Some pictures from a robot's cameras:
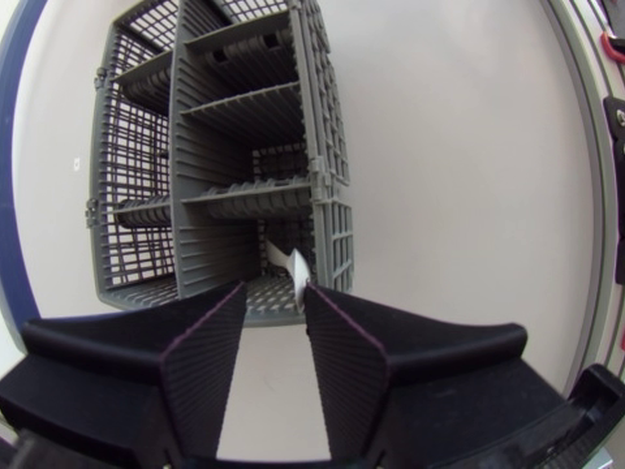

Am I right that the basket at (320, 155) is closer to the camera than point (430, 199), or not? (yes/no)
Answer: Yes.
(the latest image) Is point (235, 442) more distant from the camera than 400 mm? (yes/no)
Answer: No.
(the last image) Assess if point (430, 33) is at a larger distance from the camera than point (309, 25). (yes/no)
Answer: Yes.
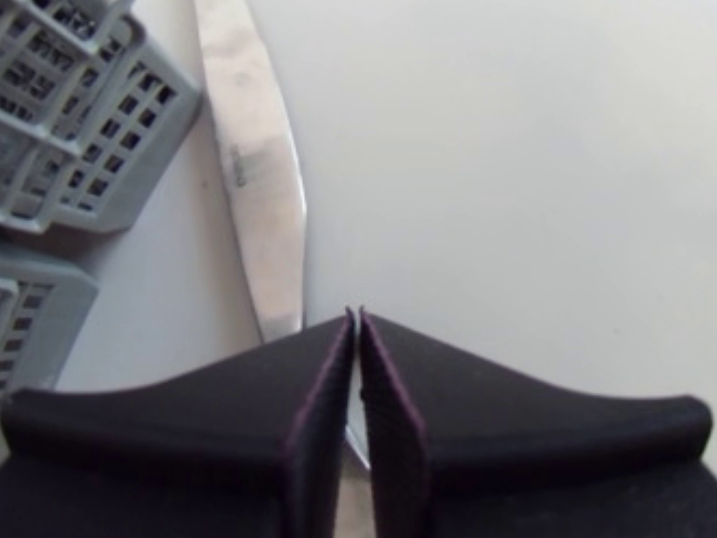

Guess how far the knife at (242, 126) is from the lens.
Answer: 125 mm.
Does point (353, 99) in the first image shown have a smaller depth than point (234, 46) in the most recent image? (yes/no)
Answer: No.
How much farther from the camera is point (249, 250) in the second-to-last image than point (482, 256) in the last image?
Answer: 99 mm.
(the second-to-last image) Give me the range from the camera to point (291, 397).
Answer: 252 mm.
